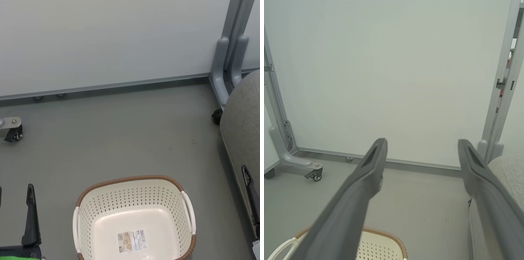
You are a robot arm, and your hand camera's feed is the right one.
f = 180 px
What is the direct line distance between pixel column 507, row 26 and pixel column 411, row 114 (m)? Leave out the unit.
0.472
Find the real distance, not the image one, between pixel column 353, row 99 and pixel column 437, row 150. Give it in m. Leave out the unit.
0.443
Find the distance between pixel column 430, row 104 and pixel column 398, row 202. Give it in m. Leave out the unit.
0.429
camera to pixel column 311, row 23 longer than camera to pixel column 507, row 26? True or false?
True
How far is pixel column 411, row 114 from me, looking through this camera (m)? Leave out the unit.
0.764
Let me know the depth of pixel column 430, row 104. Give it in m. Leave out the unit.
0.724
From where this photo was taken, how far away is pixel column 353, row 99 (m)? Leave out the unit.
0.808
